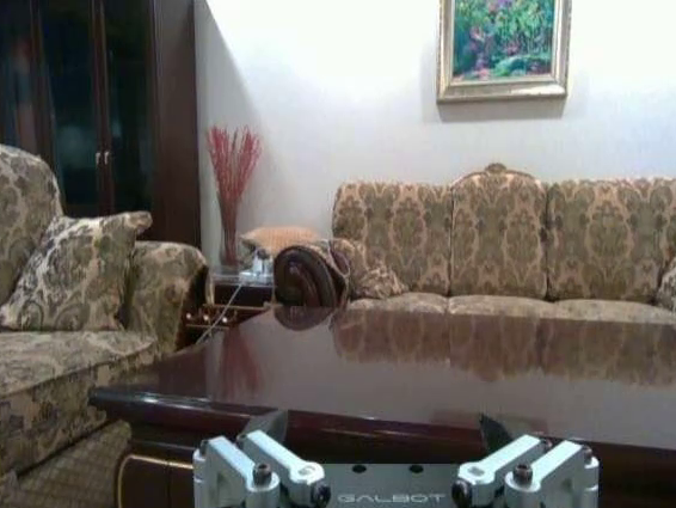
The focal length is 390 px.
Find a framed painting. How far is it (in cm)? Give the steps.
Location: (504, 48)
Endpoints: (440, 51), (567, 51)
Span in the image = 567 - 440 = 127 px
Physical span ≈ 78.4 cm
Depth = focal length · physical span / span in the image = 390 · 78.4 / 127 = 240.8 cm
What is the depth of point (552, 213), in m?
2.232
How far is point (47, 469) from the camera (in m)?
1.038
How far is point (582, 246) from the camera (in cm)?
214.8
